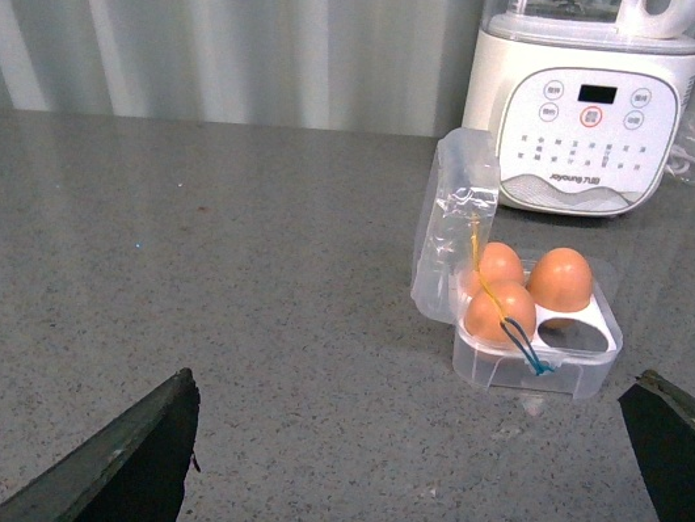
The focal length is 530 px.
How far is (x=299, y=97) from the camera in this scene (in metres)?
0.775

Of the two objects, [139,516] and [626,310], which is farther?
[626,310]

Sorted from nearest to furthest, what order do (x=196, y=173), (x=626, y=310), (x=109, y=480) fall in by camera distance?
1. (x=109, y=480)
2. (x=626, y=310)
3. (x=196, y=173)

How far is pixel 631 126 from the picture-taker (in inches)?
18.27

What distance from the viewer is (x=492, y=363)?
1.030 ft

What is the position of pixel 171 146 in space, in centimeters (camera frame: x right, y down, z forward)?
(-23.2, -15.1, 70.2)

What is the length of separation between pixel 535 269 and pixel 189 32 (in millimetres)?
609

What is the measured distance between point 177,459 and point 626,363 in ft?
1.128

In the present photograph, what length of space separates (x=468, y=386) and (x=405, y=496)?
0.300 ft

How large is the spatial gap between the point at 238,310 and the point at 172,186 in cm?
25.4

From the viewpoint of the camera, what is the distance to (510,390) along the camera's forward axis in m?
0.321

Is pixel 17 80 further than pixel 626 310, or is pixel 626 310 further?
pixel 17 80

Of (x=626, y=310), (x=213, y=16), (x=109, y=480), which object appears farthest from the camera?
(x=213, y=16)

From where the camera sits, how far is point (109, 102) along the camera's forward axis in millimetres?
804

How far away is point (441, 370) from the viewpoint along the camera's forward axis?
337 millimetres

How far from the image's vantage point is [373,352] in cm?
35.1

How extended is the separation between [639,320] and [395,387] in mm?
211

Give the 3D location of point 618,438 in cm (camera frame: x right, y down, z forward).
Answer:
(15.6, 10.2, 29.2)

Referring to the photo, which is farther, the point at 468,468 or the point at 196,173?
the point at 196,173

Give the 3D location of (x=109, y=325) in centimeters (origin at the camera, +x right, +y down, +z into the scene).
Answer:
(-16.6, 4.6, 36.9)

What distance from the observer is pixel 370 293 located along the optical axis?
0.413 meters

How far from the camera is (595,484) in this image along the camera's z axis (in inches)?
10.40

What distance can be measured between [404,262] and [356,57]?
40.3 cm
